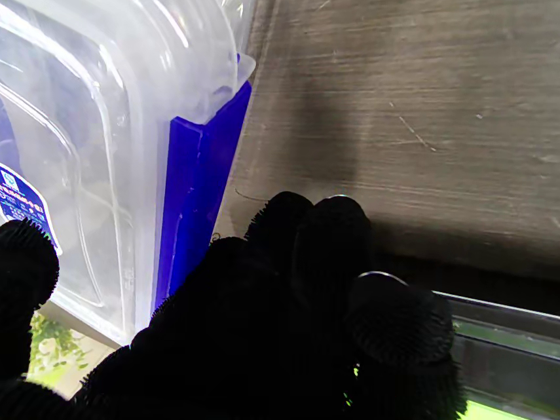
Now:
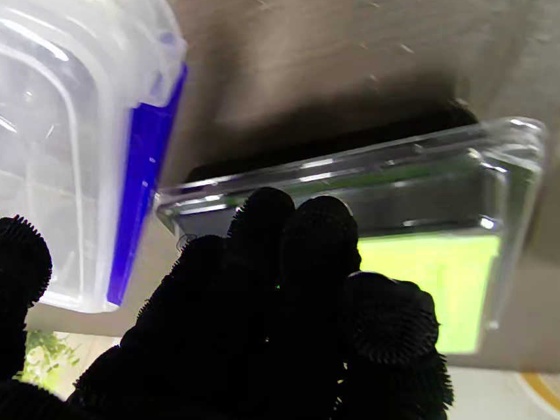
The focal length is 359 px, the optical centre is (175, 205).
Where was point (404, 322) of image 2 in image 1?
on the gripper
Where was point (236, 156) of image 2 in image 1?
hidden
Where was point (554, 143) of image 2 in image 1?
out of view
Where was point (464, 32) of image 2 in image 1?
out of view
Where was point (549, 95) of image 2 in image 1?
out of view
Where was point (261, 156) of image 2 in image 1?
hidden
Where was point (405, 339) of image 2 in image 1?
on the gripper
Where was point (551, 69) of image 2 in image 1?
out of view
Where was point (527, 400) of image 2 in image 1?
out of view
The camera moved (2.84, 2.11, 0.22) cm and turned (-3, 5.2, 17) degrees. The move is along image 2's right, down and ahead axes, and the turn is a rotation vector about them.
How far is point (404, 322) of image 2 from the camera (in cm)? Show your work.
In image 1: it moves with the camera, so can't triangulate
Estimated depth ≈ 8.5 cm
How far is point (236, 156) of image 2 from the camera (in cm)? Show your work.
In image 1: hidden, so can't triangulate
Estimated depth ≈ 19.4 cm
